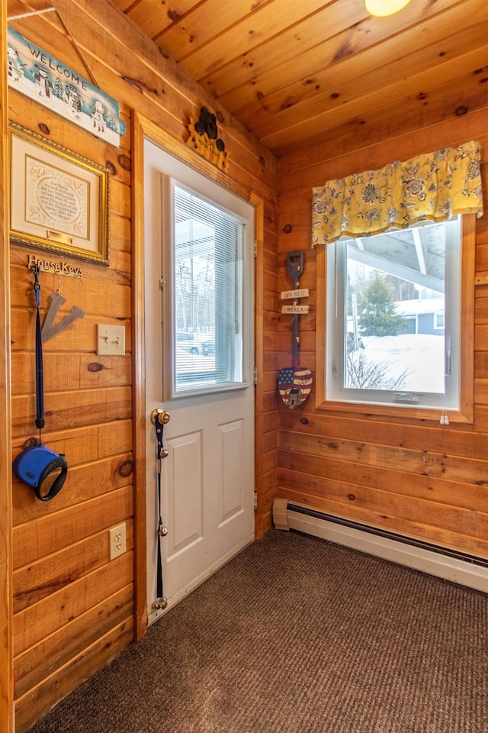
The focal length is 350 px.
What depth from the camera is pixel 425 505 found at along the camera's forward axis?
196 centimetres

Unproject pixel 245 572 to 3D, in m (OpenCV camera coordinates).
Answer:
(0.01, 1.14, 1.93)

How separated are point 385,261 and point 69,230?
5.69ft

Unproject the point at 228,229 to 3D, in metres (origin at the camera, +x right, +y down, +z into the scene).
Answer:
(-0.09, -0.79, 1.99)

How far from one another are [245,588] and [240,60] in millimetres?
2589

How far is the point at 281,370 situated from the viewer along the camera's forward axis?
233 cm

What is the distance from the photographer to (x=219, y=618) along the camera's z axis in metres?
1.60

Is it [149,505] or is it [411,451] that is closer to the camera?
[149,505]

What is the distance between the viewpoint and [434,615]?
162 cm

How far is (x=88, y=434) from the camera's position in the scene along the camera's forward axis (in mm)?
1299

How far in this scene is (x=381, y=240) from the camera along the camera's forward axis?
213cm

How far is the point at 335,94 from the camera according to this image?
1.84 m

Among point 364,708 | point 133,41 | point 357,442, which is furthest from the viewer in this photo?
point 357,442

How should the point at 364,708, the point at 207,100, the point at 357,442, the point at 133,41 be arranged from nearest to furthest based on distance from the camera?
the point at 364,708 → the point at 133,41 → the point at 207,100 → the point at 357,442

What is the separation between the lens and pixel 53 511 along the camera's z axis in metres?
1.20

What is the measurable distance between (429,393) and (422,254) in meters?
0.80

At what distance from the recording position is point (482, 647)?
1442 millimetres

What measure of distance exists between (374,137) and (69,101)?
1.68m

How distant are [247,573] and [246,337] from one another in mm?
1342

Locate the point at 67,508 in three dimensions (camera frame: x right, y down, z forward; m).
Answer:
(-0.63, 0.51, 1.24)

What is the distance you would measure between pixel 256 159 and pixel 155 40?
85 centimetres

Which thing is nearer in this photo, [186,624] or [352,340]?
[186,624]

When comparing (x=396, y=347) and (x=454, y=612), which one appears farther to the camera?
(x=396, y=347)
